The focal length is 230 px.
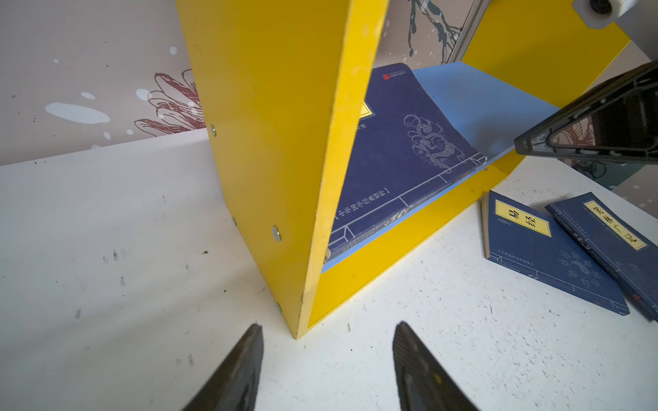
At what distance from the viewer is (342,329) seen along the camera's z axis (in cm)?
25.6

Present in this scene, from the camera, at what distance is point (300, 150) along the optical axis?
9.2 cm

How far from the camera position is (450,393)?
0.061 meters

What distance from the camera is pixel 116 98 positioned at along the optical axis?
14.47 inches

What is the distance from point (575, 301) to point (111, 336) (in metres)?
0.557

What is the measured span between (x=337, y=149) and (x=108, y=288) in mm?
312

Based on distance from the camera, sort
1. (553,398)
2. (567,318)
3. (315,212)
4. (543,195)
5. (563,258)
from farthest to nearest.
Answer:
(543,195)
(563,258)
(567,318)
(553,398)
(315,212)

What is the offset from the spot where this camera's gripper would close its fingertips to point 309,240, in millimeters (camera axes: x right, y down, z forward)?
(-8, -32, 21)

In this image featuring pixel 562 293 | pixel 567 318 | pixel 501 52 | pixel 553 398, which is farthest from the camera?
pixel 501 52

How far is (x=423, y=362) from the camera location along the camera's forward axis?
0.232 feet

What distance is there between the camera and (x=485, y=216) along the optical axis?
1.276 feet

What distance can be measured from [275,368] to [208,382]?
7.55 inches

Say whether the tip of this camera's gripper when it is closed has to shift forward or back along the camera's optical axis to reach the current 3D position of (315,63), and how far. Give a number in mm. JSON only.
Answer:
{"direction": "back", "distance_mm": 28}

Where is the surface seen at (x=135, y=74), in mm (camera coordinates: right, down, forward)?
(-302, -185, 363)

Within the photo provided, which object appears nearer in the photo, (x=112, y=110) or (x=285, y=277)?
(x=285, y=277)

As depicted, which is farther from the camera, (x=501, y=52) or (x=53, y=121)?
(x=501, y=52)

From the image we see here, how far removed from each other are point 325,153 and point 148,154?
43.1cm

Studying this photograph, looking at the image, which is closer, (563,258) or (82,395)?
(82,395)

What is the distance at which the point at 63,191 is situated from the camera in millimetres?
316

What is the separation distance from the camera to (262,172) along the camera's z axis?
0.470 ft

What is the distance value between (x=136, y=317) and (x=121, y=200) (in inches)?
6.58

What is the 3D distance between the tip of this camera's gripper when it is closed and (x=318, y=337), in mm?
176

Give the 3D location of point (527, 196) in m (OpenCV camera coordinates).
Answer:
(0.395, -0.008, 0.458)

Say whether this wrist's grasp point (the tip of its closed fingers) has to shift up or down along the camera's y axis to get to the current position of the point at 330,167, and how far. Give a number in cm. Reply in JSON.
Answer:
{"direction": "up", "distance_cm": 6.2}

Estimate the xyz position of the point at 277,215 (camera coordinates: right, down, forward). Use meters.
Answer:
(-0.032, 0.009, 0.148)

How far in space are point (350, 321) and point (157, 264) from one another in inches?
9.18

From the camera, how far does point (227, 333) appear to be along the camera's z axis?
238 millimetres
